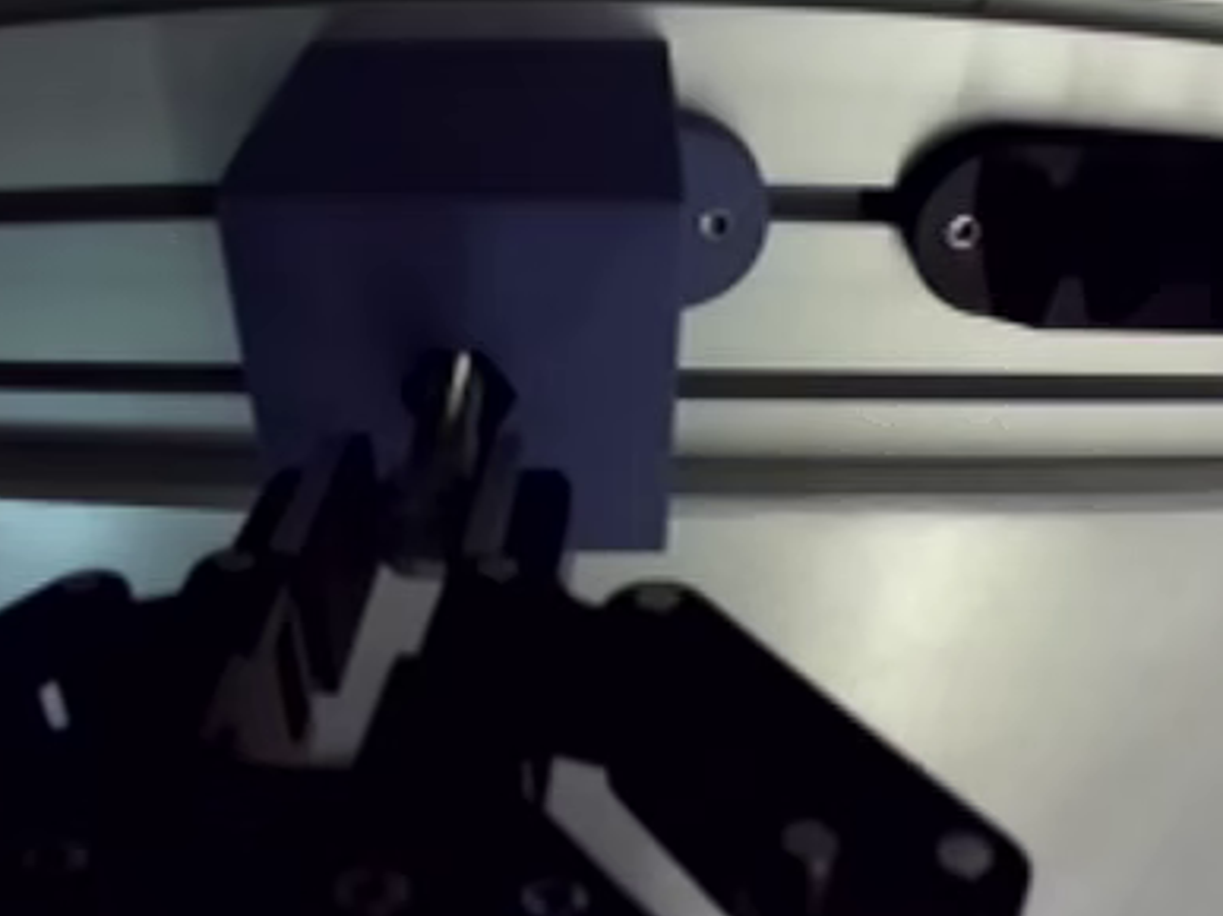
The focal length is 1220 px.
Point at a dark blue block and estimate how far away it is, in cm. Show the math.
Pixel: (450, 194)
Opposite edges: (232, 295), (677, 295)
Size in the image = 677 - 232 = 445 px
Physical size ≈ 7.3 cm
Distance from the camera = focal length · physical size / size in the image = 1220 · 7.3 / 445 = 20.0 cm
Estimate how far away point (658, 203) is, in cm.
18.6
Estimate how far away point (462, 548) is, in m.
0.140
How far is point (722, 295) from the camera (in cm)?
26.5
